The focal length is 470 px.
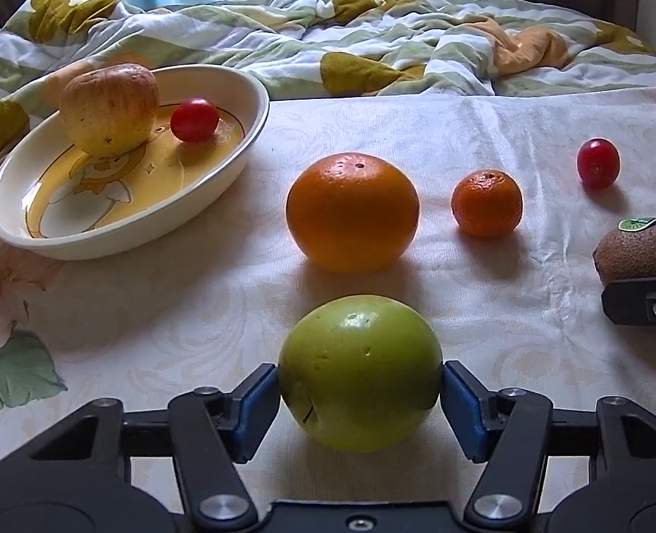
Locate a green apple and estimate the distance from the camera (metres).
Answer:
(359, 371), 0.119 metres

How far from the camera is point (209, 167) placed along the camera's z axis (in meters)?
0.271

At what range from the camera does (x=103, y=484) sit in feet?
0.206

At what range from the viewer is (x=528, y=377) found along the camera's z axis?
6.60 inches

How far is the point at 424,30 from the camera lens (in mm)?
861

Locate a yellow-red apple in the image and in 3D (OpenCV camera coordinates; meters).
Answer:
(111, 106), at (-0.136, -0.099, 0.255)

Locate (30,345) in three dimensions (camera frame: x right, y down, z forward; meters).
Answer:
(-0.153, 0.040, 0.199)

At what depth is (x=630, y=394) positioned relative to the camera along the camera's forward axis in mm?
155

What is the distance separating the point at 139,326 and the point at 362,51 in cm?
77.3

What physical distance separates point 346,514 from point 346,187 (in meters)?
0.144

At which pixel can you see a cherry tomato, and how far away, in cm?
(195, 120), 27.9 cm

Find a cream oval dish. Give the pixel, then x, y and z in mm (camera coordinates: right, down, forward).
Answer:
[18, 218], at (-198, -30, 247)

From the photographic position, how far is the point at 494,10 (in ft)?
3.152

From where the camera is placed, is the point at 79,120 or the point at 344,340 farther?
the point at 79,120

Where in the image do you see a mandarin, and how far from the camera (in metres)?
(486, 204), 0.207 metres

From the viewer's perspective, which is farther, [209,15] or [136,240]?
[209,15]

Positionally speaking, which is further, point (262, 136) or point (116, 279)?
point (262, 136)

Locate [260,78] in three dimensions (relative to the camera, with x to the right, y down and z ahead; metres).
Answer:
(-0.111, -0.298, 0.692)

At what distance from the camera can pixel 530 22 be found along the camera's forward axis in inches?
35.54

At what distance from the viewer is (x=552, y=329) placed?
0.594 feet

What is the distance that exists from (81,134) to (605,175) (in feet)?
1.059

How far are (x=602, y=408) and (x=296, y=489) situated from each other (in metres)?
0.105
